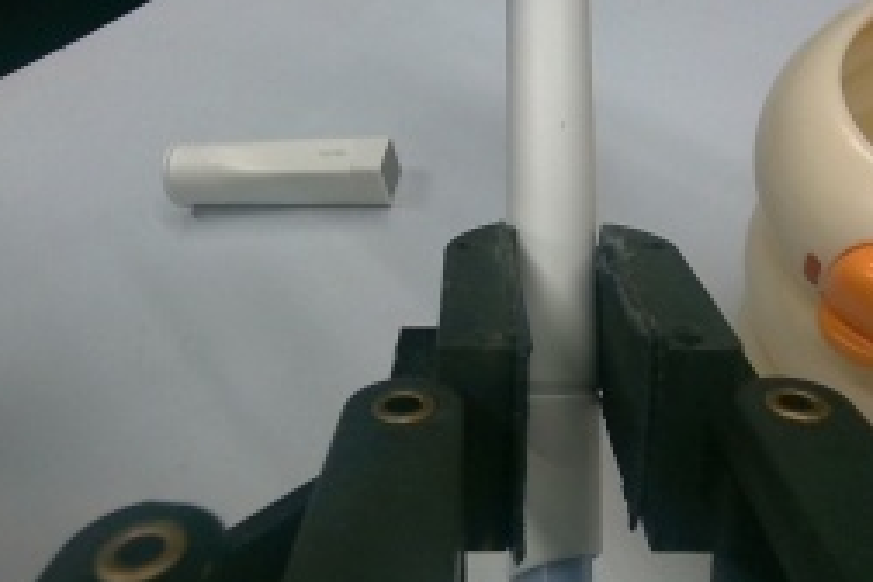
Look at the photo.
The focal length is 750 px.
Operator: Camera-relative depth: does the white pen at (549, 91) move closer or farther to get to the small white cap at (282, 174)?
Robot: farther
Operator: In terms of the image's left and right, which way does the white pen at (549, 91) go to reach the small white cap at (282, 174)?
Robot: left
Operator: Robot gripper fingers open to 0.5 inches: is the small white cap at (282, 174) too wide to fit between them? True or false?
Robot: True.
